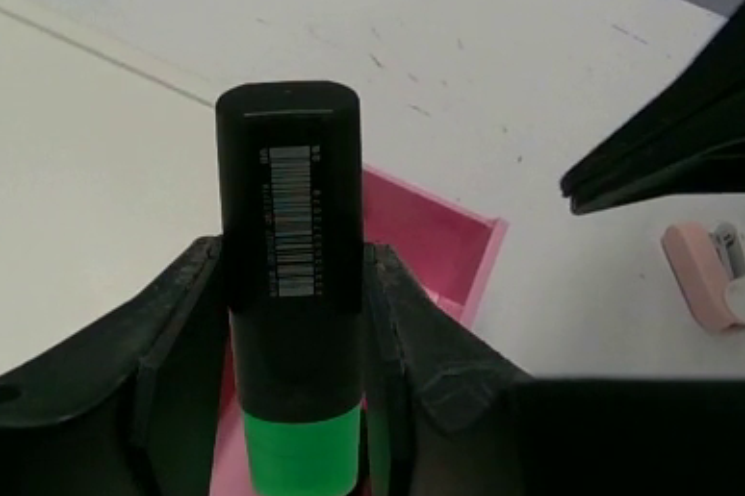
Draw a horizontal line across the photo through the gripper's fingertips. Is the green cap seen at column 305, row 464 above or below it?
Below
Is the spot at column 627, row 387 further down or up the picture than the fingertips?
Down
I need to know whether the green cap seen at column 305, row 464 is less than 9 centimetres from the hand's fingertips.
Yes
